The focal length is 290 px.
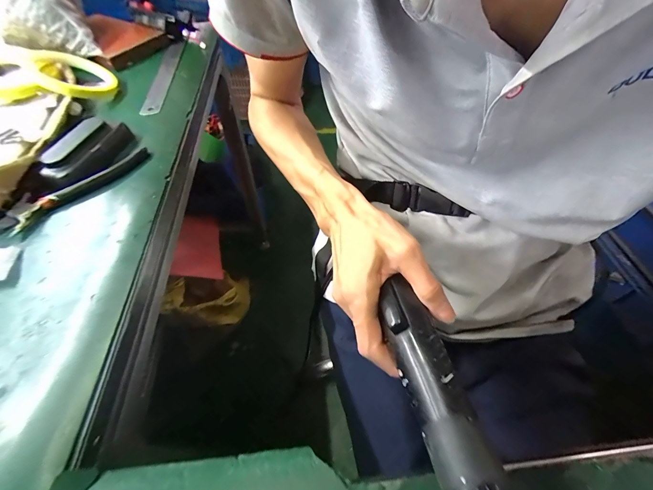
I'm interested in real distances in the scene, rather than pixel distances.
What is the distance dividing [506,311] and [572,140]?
0.540 feet

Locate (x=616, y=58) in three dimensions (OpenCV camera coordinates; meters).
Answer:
(0.170, -0.109, 0.171)

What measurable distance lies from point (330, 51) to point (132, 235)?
0.227 metres

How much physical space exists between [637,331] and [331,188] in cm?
82.6

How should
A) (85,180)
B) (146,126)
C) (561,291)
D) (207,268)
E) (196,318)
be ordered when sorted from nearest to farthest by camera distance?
(85,180)
(561,291)
(146,126)
(196,318)
(207,268)

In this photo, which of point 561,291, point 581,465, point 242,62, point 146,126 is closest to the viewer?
point 581,465

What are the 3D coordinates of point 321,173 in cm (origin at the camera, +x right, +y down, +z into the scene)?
(-0.4, -7.0, 28.4)

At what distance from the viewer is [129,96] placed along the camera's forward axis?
0.415 metres

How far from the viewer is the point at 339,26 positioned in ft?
0.666

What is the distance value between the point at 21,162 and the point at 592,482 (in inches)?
19.77

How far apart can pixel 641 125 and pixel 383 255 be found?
197 mm

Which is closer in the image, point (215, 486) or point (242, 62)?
point (215, 486)

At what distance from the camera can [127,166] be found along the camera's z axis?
310 mm

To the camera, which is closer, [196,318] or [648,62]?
[648,62]

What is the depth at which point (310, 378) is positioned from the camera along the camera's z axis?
91.9 centimetres

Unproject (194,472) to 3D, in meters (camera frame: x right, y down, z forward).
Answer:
(-0.079, 0.136, 0.175)

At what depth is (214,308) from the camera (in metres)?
0.821

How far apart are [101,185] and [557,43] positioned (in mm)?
382

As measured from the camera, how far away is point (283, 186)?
110.4 centimetres

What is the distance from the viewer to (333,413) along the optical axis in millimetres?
818

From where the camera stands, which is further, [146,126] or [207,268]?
[207,268]

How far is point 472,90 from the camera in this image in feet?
0.656

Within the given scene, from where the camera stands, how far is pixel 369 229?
0.236 metres
